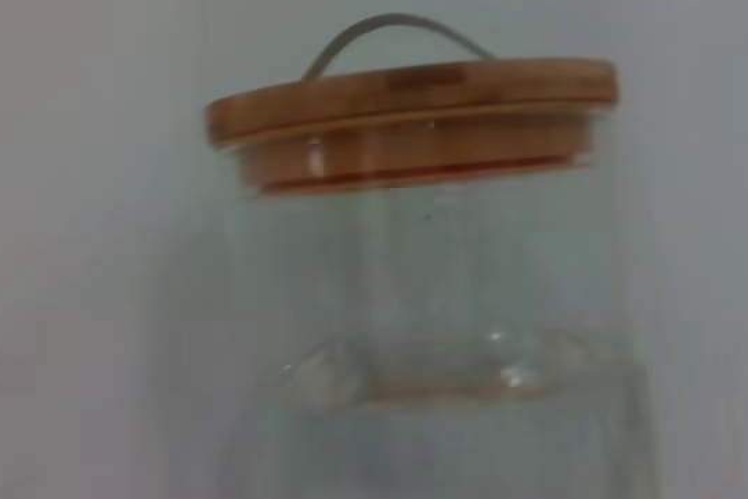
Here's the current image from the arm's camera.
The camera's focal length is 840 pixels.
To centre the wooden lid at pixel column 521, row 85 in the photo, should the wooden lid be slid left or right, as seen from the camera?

Left.

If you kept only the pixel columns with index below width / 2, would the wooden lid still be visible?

No.

